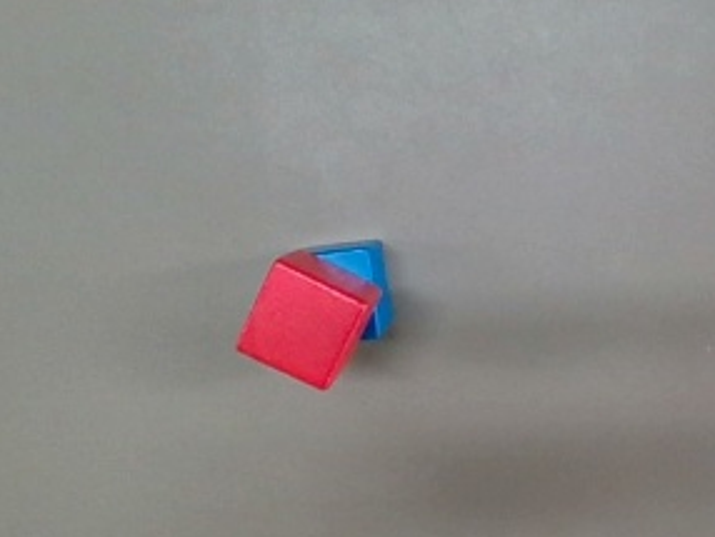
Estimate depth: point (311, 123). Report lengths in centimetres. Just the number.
55.5
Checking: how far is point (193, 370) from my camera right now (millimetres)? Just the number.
583
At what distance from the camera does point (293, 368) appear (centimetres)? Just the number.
47.1
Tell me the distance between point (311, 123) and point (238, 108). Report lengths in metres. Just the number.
0.041
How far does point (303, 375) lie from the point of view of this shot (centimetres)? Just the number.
47.0
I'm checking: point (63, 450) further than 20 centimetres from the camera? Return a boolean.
True
